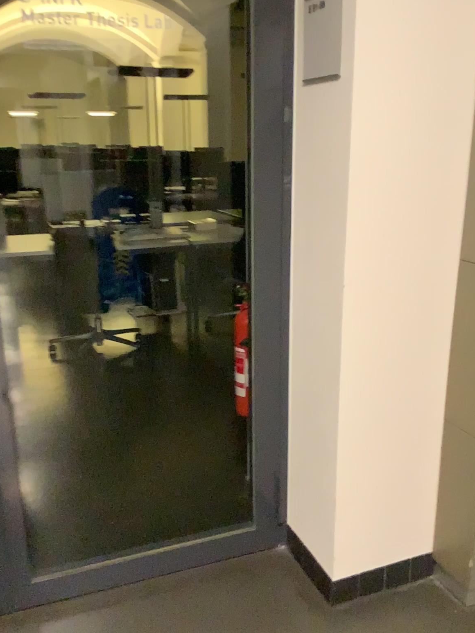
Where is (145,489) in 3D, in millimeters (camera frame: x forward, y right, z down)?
(2740, -391, 735)

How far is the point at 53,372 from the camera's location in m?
4.08

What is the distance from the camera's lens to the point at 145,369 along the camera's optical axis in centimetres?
407

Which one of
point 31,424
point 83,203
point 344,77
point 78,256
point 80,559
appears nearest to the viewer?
point 344,77

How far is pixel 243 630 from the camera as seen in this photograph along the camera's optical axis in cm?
194

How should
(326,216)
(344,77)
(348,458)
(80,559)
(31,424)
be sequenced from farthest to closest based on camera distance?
1. (31,424)
2. (80,559)
3. (348,458)
4. (326,216)
5. (344,77)

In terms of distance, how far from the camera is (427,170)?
1798 mm

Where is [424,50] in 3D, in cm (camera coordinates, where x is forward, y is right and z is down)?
(171, 49, -69)

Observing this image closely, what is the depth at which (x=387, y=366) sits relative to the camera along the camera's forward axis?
6.32ft

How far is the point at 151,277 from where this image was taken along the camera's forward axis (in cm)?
484

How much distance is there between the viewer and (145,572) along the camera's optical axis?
2150mm

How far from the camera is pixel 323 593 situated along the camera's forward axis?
2.06 metres

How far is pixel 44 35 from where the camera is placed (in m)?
1.71

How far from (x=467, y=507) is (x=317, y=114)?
49.2 inches

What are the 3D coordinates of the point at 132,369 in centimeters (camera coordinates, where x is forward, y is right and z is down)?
(408, -66, 34)

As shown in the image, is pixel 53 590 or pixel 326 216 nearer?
pixel 326 216

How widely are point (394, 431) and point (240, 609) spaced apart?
74 centimetres

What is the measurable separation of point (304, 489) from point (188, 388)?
173 centimetres

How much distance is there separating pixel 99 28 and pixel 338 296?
968 mm

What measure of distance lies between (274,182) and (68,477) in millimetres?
1619

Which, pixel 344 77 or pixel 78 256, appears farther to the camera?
pixel 78 256

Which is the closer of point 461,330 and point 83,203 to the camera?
point 461,330

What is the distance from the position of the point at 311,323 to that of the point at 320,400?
0.24 m
